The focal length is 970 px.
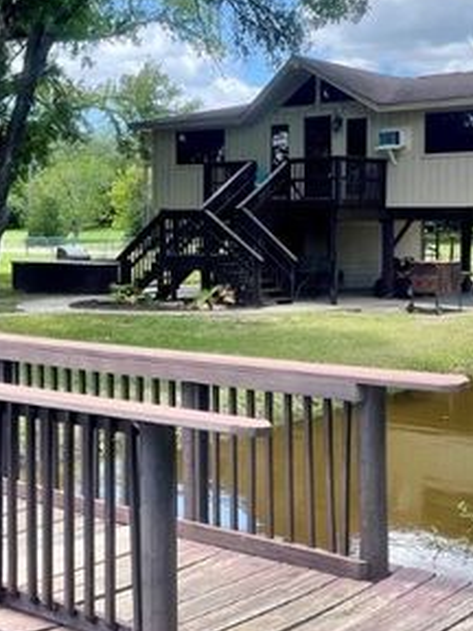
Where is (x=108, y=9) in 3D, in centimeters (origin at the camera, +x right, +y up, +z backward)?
(-323, 773, -2439)

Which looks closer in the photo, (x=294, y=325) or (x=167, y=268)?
(x=294, y=325)

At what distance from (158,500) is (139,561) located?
1.15 ft

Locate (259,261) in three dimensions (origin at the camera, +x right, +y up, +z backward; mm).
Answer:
(450, 1035, -18522)

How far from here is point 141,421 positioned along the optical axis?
3.46 m

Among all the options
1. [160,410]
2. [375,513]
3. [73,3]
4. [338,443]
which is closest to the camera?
[160,410]

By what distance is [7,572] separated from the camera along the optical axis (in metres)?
4.47

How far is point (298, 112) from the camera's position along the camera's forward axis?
21.9 m

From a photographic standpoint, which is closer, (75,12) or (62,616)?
(62,616)

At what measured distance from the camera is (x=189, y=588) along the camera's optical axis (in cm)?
450

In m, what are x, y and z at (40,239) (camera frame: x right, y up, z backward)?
(-10.76, 4.23, -54.39)

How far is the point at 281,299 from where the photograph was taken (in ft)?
63.5

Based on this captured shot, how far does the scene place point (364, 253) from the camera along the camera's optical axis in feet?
78.4

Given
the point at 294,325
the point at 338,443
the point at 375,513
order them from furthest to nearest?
the point at 294,325 → the point at 338,443 → the point at 375,513

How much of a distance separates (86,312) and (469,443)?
9159mm

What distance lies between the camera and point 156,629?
3.61 m

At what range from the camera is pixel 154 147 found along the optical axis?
24.1 metres

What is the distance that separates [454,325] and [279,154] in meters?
8.37

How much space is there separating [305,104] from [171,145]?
3.81m

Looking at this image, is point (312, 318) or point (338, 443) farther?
point (312, 318)

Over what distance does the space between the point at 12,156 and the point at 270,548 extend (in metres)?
17.7

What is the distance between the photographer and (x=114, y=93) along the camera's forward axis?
101 feet

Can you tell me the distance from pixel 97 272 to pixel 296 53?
22.1 feet
